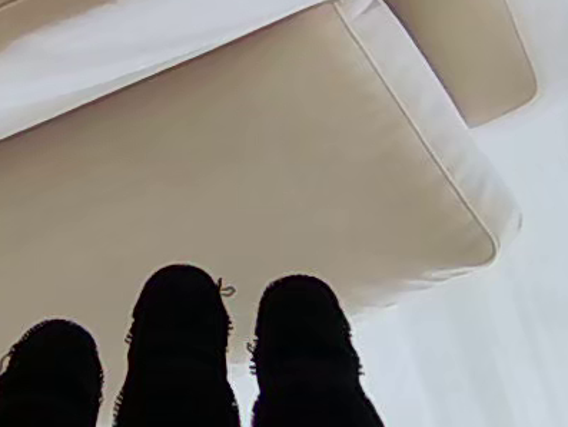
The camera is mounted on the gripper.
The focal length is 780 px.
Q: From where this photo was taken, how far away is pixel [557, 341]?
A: 61.5 centimetres
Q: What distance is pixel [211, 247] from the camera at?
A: 53.7 centimetres
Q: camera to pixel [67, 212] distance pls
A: 50.8 centimetres
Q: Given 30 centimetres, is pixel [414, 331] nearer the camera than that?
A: no
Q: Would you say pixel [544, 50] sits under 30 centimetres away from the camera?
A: no
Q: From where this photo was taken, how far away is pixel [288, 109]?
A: 55.1 centimetres
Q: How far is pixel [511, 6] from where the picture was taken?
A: 59.9 centimetres
